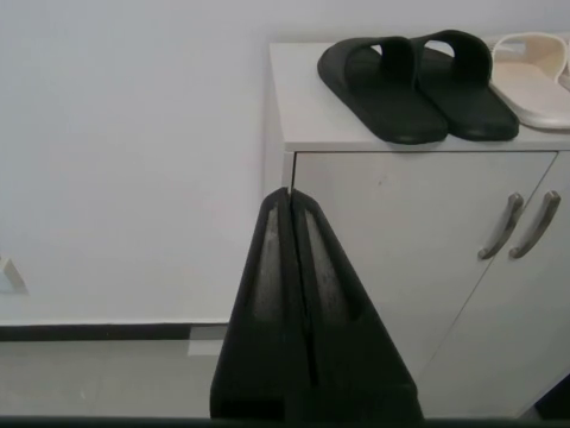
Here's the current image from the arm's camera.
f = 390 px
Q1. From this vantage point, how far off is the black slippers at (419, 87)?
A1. 0.374 meters

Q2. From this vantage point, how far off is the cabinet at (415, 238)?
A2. 0.393 meters

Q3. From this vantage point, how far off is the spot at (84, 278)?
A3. 0.752 meters

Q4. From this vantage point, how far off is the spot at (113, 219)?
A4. 0.661 meters

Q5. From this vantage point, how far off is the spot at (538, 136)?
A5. 0.345 meters

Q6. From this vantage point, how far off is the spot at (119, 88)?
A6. 0.519 meters

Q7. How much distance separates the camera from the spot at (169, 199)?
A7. 0.646 meters

